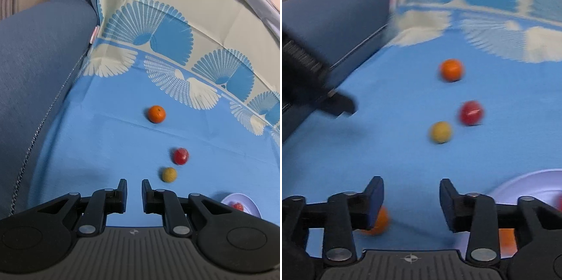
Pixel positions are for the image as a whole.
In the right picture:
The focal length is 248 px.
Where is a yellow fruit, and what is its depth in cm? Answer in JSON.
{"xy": [440, 131], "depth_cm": 29.6}
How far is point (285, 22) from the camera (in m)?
0.348
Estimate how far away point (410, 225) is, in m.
0.231
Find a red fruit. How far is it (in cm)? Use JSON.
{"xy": [470, 113], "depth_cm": 30.9}
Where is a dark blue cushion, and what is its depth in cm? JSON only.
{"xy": [328, 14], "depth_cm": 40.1}
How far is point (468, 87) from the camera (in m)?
0.377
